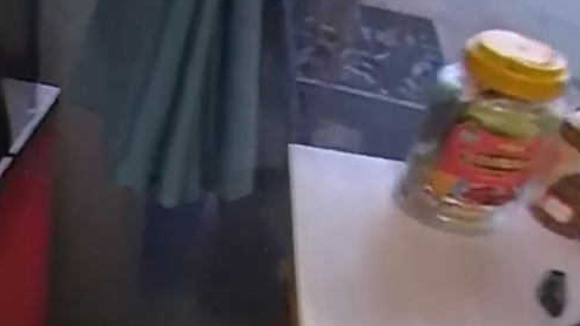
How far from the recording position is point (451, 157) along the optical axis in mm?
576

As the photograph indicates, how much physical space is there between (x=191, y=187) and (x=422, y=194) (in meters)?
0.459

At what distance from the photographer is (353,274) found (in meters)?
0.570

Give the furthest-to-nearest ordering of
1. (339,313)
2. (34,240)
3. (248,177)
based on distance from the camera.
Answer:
(248,177)
(34,240)
(339,313)

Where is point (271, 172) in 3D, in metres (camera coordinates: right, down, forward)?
(-0.028, 0.016, 1.047)

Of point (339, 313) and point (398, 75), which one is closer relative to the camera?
point (339, 313)

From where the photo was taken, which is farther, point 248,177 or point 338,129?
point 338,129

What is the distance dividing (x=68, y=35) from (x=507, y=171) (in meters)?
0.864

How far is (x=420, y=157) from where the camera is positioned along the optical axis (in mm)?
605

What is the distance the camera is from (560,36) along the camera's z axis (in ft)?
4.845

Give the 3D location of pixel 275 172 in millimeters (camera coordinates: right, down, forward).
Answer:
(-23, 15, 1035)

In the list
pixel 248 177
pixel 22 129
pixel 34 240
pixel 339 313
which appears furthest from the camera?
pixel 248 177

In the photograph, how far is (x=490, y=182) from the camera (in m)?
0.588

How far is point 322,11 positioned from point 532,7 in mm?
458

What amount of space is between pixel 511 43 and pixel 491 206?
0.147 metres

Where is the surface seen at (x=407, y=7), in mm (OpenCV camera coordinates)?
(244, -322, 1407)

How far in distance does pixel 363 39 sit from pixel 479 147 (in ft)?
2.982

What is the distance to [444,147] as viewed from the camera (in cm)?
57.6

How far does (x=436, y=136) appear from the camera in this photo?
59.2 centimetres

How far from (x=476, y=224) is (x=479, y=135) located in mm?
106

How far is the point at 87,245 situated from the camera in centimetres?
88.4

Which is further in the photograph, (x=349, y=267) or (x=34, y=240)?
(x=34, y=240)

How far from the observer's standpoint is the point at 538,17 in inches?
56.89
